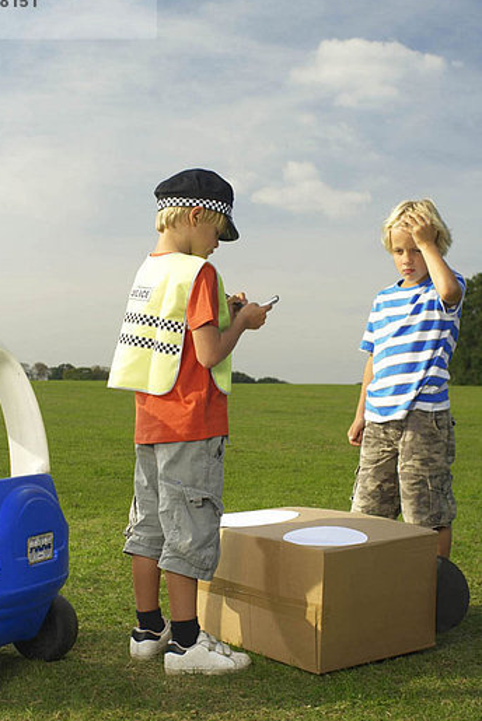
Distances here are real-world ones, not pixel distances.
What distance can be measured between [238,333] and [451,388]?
1054 inches

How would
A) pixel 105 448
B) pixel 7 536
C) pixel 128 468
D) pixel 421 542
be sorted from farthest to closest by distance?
pixel 105 448
pixel 128 468
pixel 421 542
pixel 7 536

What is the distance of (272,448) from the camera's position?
42.7ft

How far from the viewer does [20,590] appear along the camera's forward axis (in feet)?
11.0

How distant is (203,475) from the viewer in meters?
3.58

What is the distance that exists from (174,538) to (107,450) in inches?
354

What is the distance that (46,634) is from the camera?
3689 millimetres

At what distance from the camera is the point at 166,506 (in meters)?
3.60

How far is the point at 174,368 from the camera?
3.59m

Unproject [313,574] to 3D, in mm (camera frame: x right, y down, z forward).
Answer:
(277, 824, 3515)

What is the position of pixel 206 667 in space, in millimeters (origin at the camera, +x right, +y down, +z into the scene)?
(-133, 1190, 3542)

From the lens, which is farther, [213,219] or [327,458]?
[327,458]

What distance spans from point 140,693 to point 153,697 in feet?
0.23

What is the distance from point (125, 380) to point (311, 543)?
0.99 metres

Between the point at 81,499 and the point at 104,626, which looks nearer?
the point at 104,626

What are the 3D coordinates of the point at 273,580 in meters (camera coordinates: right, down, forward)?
(0.13, 0.89, 3.68)

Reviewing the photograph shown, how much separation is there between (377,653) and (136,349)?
1584mm

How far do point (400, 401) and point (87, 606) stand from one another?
1.84 metres

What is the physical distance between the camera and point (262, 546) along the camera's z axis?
372 cm

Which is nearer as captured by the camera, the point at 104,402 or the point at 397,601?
the point at 397,601

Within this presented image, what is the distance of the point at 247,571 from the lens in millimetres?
3797

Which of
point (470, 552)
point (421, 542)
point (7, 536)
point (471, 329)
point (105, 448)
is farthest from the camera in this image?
point (471, 329)

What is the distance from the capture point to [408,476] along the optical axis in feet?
14.3
